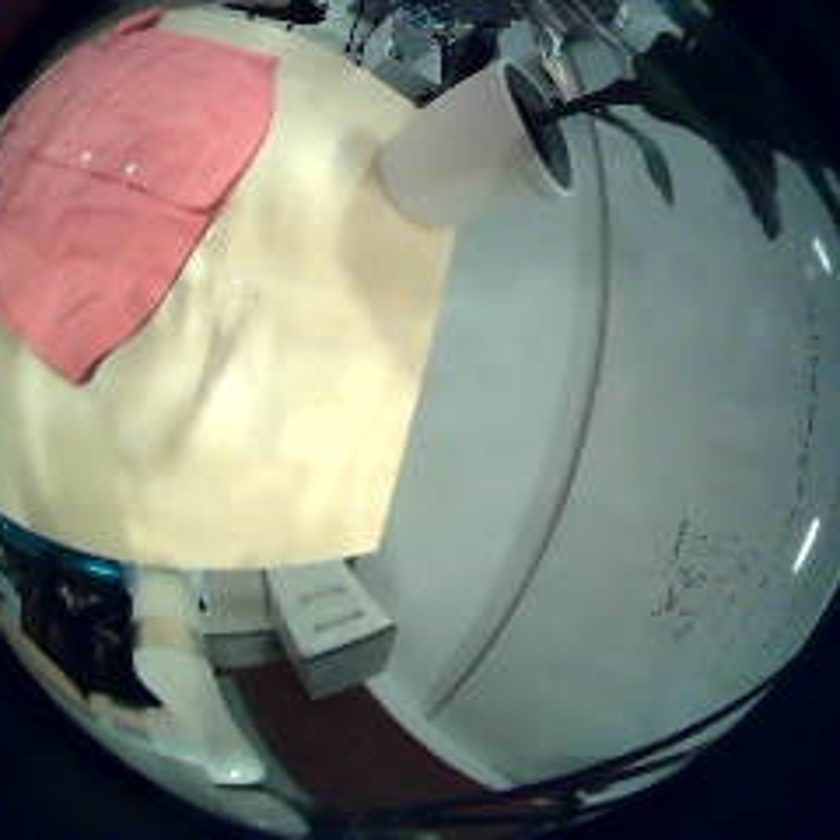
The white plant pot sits 21.9 cm from the camera.
